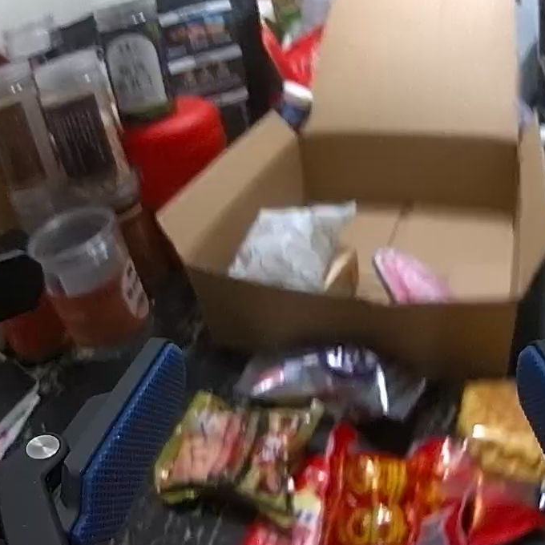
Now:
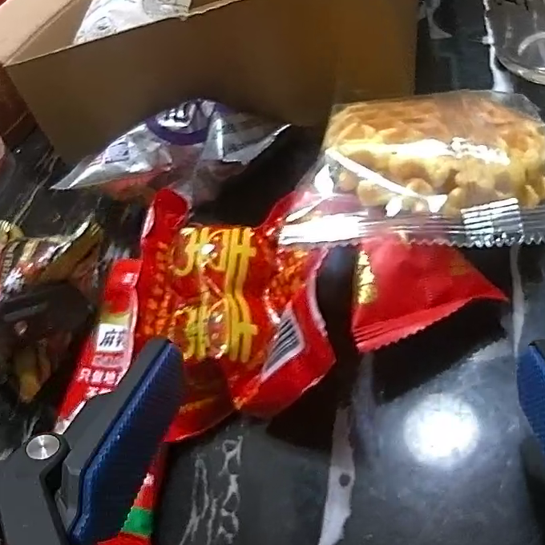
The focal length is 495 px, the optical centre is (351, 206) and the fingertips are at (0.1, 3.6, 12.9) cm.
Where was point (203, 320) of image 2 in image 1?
[376, 524]
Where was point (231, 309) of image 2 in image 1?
[393, 517]
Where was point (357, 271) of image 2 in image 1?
[474, 503]
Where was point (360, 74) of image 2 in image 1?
[479, 354]
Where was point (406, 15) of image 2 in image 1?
[515, 306]
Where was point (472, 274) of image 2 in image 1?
[537, 510]
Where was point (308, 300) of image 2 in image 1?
[456, 526]
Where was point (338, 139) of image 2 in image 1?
[473, 421]
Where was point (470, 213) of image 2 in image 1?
out of view
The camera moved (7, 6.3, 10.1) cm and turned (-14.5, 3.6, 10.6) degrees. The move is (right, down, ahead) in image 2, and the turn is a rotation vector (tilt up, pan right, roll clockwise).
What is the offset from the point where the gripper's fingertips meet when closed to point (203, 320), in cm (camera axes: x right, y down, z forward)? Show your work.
In image 1: (376, 524)
Lens distortion: too large to triangulate
Depth ≈ 15.1 cm
Right of the camera ≈ -4.7 cm
Down from the camera ≈ 3.7 cm
Offset = (right, down, depth) - fingertips = (-4.7, 3.7, 15.1) - (0.1, 3.6, 12.9) = (-4.8, 0.1, 2.2) cm
Is that point where the fingertips would close? no
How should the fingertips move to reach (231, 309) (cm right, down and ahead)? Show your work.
In image 1: (393, 517)
Lens distortion: too large to triangulate
Depth ≈ 15.4 cm
Right of the camera ≈ -3.9 cm
Down from the camera ≈ 3.3 cm
Offset = (right, down, depth) - fingertips = (-3.9, 3.3, 15.4) - (0.1, 3.6, 12.9) = (-4.0, -0.3, 2.5) cm
Is that point where the fingertips would close? no
